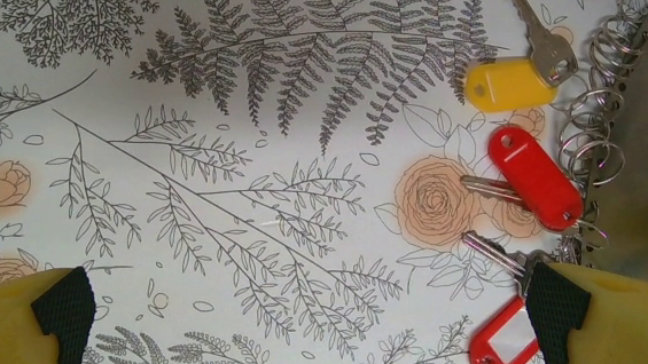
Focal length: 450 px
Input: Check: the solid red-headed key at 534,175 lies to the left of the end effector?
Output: no
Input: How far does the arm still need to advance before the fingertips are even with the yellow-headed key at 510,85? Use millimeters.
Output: 114 mm along the approach axis.
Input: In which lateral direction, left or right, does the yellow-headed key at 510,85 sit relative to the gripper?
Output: From what I can see, right.
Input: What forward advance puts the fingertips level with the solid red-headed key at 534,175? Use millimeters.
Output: 92 mm in the pointing direction.
